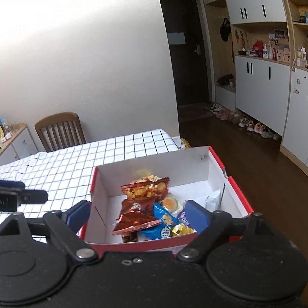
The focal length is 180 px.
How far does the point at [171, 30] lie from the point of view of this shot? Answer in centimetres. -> 230.0cm
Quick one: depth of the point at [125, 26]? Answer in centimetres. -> 99.3cm
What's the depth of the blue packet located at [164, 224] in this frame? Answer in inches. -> 11.6in
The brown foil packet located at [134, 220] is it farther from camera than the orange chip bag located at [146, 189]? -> No
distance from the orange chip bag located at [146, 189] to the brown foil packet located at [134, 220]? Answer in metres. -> 0.088m
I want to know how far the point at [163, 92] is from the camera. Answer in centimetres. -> 130.3cm
